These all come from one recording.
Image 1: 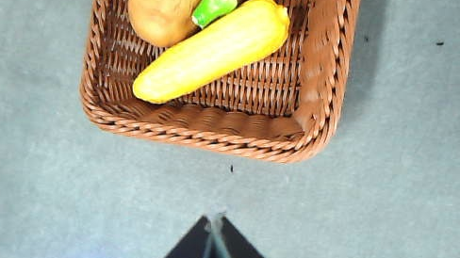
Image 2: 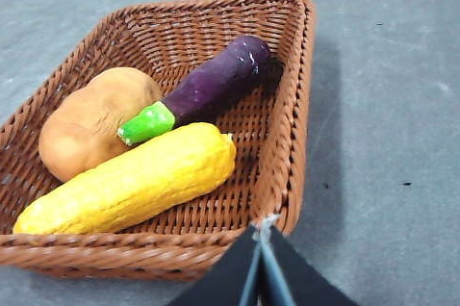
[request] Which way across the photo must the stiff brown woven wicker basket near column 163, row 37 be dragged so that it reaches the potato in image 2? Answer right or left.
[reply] left
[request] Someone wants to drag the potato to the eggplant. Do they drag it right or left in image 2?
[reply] right
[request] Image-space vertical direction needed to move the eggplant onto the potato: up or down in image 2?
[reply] down
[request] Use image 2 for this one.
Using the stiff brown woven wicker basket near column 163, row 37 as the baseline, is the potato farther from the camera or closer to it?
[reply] closer
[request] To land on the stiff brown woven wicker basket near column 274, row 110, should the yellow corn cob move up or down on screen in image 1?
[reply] down
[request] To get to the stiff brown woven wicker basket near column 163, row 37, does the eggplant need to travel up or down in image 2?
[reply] up
